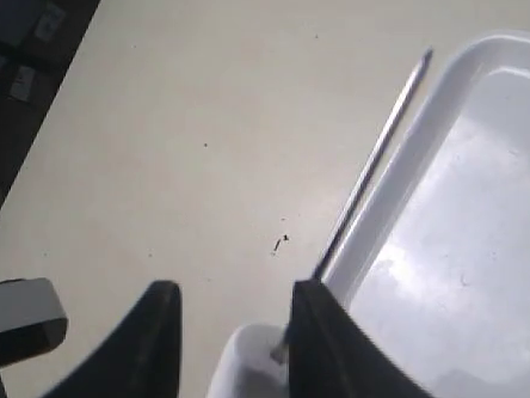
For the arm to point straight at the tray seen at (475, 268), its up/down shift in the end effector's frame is 2.7 inches down.
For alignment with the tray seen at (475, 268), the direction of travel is right.
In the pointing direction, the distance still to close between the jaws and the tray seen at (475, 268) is 5.5 inches.
